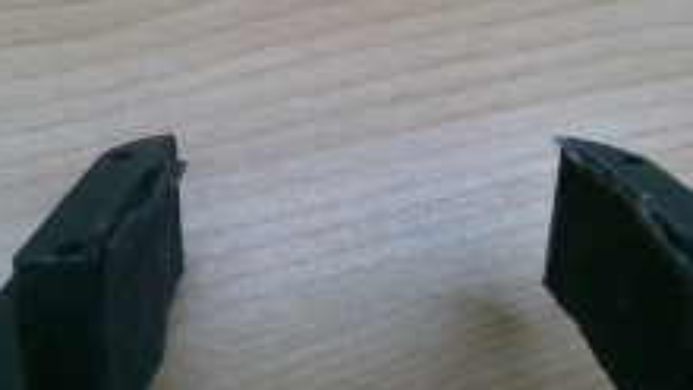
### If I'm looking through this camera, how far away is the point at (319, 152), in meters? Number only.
0.123

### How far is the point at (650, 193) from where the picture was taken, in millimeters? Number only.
81

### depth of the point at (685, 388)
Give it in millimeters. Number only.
73

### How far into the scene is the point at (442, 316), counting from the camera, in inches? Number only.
4.4

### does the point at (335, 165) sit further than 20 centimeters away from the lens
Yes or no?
No.

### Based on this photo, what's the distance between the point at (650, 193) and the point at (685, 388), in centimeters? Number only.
2.2

